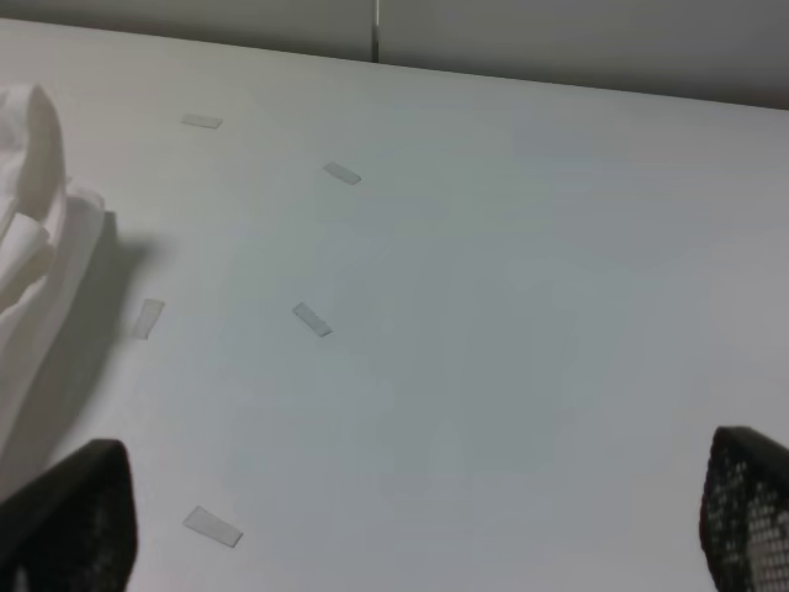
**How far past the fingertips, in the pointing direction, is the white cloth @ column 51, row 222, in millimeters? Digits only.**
284

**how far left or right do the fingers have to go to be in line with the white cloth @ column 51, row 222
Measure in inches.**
left by 7.2

